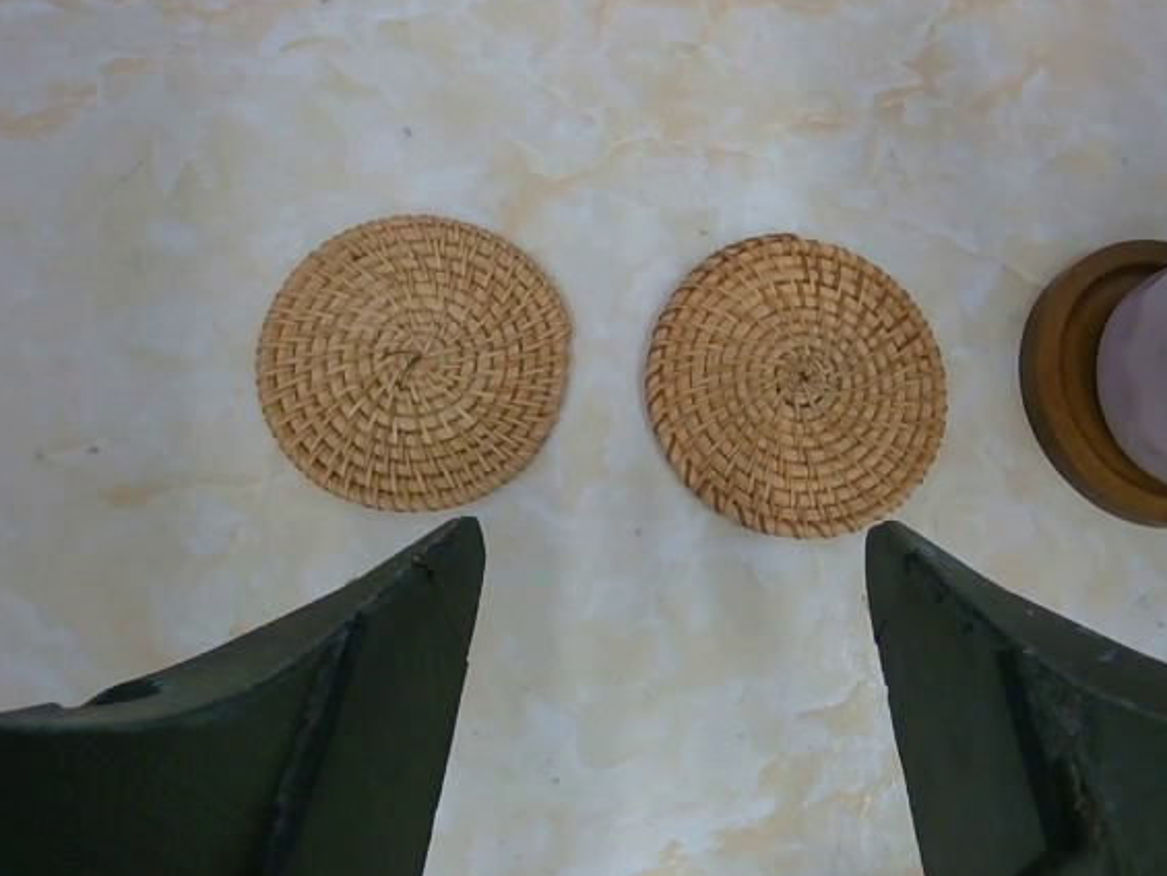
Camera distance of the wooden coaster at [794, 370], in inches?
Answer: 11.0 inches
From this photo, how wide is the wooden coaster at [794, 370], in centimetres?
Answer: 10.6 centimetres
